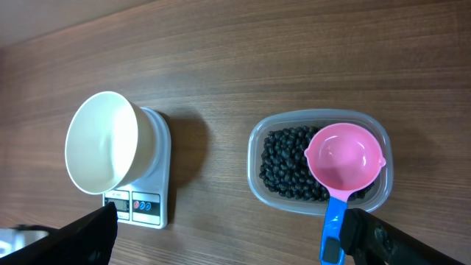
Q: Please identify which of the pink scoop located at x=344, y=156 and the bowl located at x=103, y=140 is closest to the gripper fingertips.
(A) the pink scoop (B) the bowl
A: A
